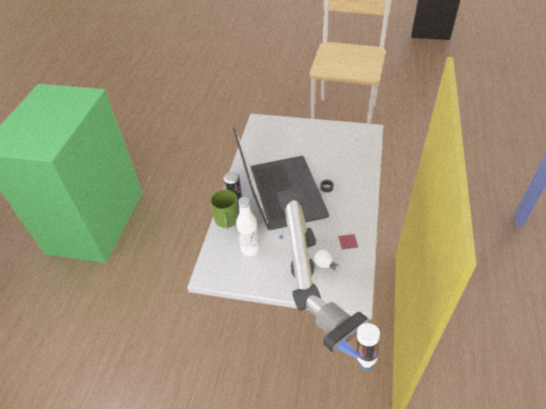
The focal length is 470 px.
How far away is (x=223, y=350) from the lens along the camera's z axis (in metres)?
2.22

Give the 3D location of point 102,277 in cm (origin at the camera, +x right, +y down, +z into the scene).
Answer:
(-92.1, 39.5, 252.9)

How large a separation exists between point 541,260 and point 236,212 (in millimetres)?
1815

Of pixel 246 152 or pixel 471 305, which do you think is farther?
pixel 471 305

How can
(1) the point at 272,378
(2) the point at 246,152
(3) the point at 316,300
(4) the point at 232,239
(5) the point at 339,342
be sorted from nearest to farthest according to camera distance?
(5) the point at 339,342, (3) the point at 316,300, (4) the point at 232,239, (2) the point at 246,152, (1) the point at 272,378

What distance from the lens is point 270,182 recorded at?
1706 millimetres

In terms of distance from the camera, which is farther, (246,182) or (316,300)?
(246,182)

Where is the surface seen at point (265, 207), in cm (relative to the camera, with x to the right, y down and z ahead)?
(-2.5, 1.0, 162.8)

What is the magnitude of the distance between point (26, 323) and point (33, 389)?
14.49 inches

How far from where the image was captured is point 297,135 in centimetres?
189.6

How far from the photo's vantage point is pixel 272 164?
5.808 ft

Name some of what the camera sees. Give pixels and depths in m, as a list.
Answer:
- laptop (279, 181): 1.711 m
- bottle (368, 345): 1.028 m
- tile (348, 241): 1.525 m

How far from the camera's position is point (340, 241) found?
1526 millimetres

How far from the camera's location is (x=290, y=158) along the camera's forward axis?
178.8 centimetres

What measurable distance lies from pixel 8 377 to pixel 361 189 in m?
1.84

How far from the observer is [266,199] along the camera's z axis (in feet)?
5.42

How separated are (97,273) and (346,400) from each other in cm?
145.4

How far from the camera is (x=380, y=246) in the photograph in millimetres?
2586
